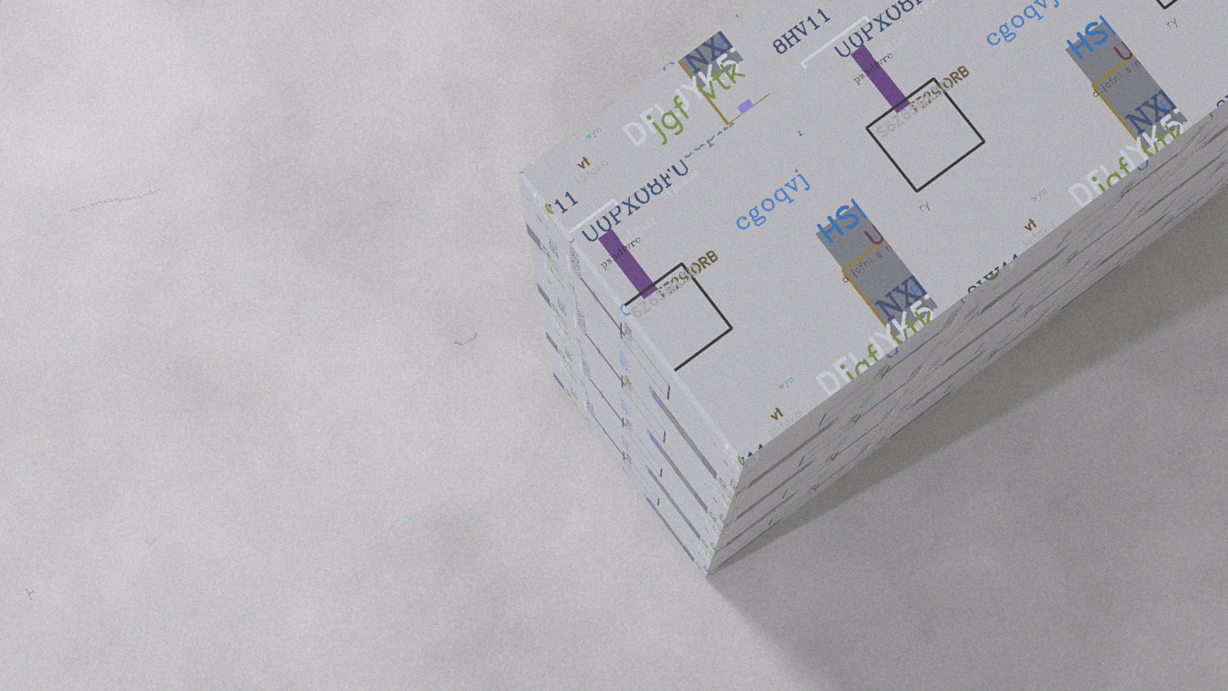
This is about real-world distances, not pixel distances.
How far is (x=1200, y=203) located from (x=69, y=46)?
0.277 m

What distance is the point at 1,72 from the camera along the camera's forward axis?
23.80 inches

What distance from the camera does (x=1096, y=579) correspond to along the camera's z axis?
580 mm

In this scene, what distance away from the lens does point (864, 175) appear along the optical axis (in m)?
0.394

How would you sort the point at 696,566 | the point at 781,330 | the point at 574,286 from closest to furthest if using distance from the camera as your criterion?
the point at 781,330 → the point at 574,286 → the point at 696,566

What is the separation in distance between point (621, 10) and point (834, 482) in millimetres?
128

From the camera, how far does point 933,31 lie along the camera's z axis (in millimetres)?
398

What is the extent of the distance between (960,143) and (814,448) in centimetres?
7.7

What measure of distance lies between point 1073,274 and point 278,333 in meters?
0.196

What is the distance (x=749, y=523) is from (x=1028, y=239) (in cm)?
13.8

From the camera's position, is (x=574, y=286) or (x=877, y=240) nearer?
(x=877, y=240)

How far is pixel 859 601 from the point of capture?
0.580 metres

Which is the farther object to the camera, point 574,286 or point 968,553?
point 968,553

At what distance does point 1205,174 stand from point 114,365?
0.851 feet

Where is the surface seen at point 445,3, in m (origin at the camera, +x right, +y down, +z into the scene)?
(-0.042, -0.084, 0.607)

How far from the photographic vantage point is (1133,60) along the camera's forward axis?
0.397 metres

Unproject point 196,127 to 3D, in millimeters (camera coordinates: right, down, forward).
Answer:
(-102, -53, 602)

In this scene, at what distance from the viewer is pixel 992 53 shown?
39.7 cm

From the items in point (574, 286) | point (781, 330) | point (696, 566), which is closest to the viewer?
point (781, 330)

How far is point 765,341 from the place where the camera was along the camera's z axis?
0.389 meters

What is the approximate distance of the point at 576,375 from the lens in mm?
532

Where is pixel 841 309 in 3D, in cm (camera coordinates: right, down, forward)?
(3.6, -0.6, 39.0)
